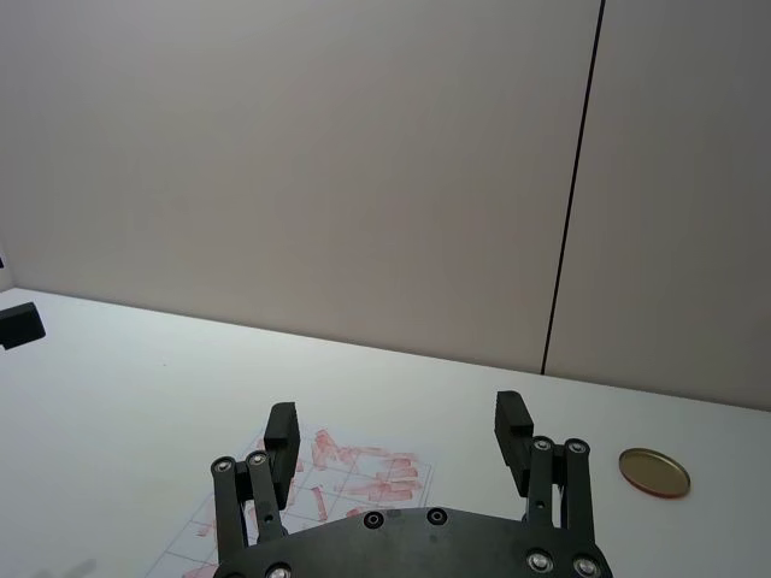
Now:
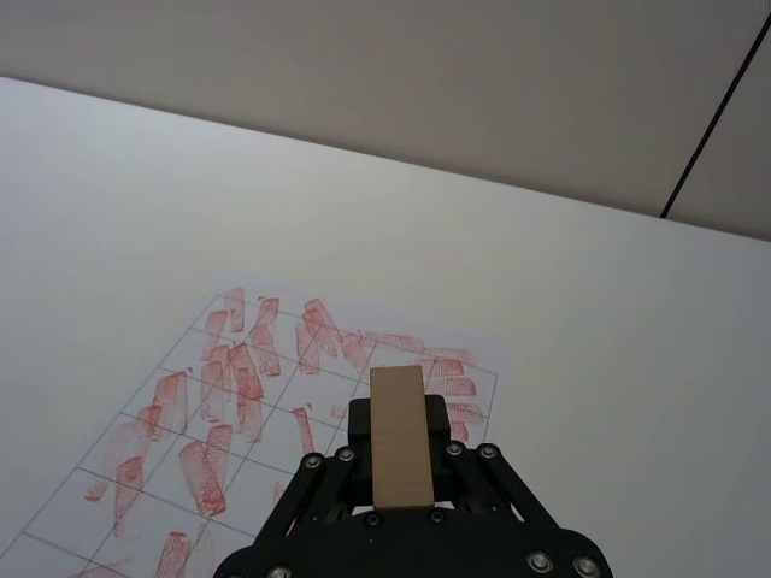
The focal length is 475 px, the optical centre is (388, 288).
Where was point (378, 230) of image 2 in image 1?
[359, 389]
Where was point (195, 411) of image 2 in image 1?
hidden
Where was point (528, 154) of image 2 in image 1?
[451, 339]
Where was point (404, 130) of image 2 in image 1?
[374, 328]
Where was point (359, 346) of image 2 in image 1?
[349, 454]
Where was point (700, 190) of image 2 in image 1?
[555, 355]
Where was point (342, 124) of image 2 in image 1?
[335, 326]
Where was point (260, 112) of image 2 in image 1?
[282, 320]
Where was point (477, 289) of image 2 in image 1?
[421, 420]
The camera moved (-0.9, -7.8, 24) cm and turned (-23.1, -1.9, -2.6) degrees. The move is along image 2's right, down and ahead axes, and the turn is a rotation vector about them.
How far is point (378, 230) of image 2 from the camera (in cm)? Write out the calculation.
Same point in image 1: (359, 389)
Lens distortion: small
Corrected for the turn = (359, 389) rotated by (23.1, 1.9, 2.6) degrees = (375, 194)
Shift in y = 194 - 230 = -36 px
Pixels from centre = 194 - 288 = -94 px
Depth = (focal length · move down - pixels from centre · move ahead) / shift = (475 · (-7.8) - (-94) · 24) / (-36) = (-3705 - (-2256)) / (-36) = -1449 / (-36) = 40.2 cm
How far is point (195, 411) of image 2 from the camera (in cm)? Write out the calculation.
Same point in image 1: hidden, so can't triangulate
Depth by eye ≈ 28.0 cm
